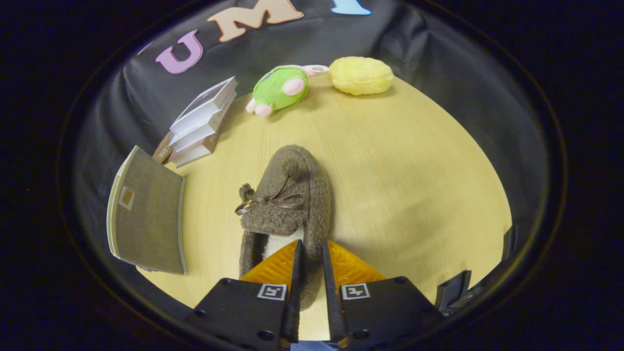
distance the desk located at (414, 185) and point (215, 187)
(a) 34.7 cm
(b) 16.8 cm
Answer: a
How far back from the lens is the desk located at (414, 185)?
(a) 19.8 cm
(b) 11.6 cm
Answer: a
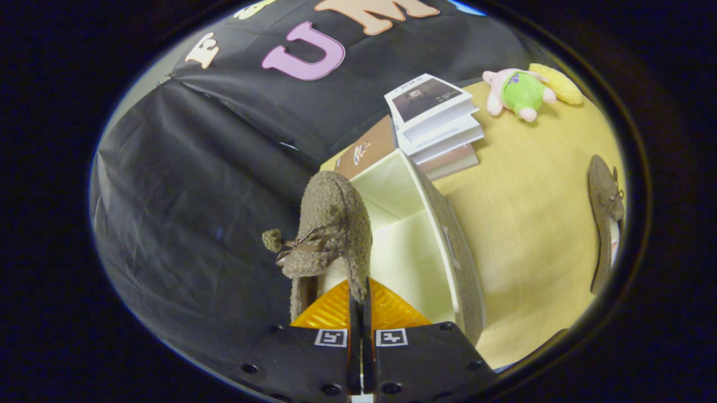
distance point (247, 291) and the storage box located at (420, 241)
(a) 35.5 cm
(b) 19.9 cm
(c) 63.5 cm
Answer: c
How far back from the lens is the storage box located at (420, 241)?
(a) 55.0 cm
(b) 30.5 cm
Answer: b
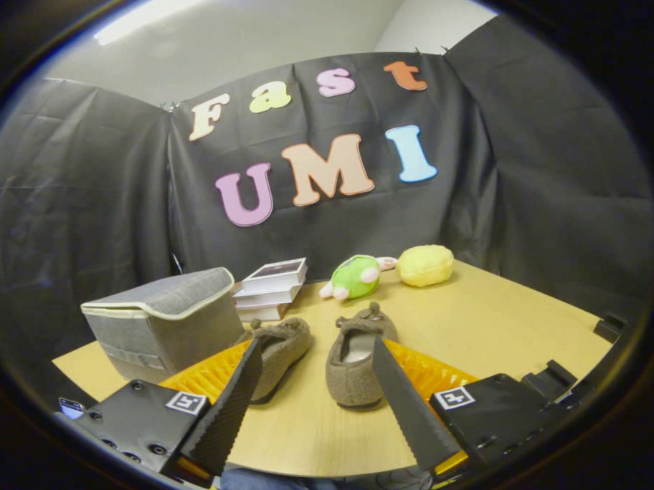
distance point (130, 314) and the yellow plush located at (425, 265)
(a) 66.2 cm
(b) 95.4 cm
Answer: a
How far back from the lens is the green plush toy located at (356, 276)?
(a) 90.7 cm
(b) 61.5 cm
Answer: b
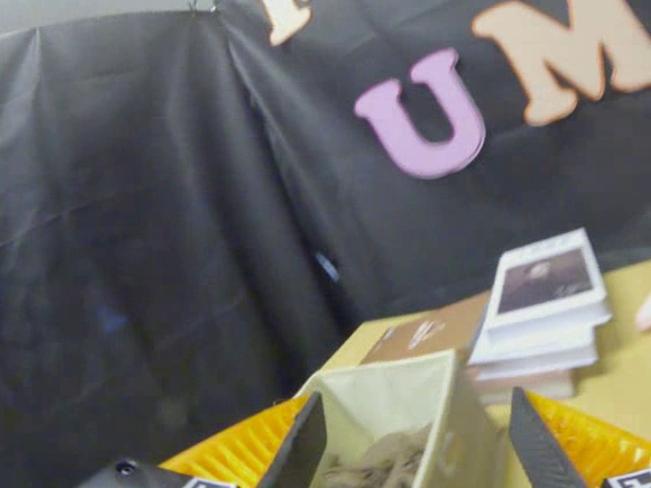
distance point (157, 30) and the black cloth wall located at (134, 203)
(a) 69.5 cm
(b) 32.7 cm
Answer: a
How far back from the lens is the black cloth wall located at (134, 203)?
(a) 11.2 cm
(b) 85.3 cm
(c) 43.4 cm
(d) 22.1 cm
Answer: b
